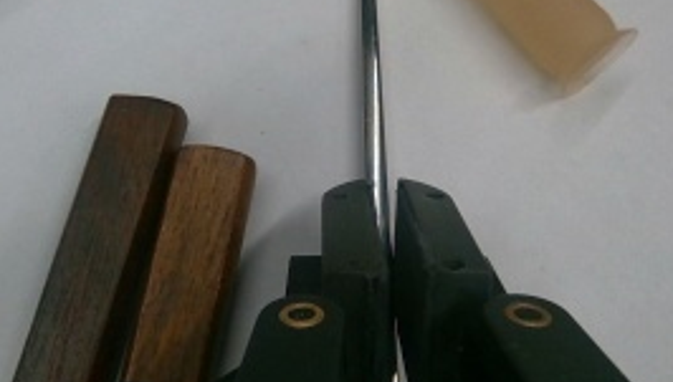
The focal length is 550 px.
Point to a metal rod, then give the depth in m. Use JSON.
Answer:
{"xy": [373, 51], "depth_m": 0.131}

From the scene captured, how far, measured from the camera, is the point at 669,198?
0.407ft

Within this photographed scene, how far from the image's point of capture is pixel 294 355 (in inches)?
2.43

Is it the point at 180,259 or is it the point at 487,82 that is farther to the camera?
the point at 487,82

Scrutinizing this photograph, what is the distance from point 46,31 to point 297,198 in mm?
71

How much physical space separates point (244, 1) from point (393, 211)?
70 mm

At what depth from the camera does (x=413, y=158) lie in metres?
0.122

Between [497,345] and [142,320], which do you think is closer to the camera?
[497,345]

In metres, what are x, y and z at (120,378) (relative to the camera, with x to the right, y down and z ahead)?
(-0.036, 0.031, 0.091)

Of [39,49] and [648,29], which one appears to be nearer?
[39,49]

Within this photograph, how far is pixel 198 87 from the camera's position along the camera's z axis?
0.405 feet

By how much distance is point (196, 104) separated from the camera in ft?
0.399

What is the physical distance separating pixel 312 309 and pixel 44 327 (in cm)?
4.8

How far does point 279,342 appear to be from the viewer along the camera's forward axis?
6.4 centimetres

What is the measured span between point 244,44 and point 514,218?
2.89 inches

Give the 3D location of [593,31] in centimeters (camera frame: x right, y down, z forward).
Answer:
(5.7, -3.5, 12.2)

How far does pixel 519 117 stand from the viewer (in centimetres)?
12.9

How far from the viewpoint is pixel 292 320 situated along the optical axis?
0.223ft
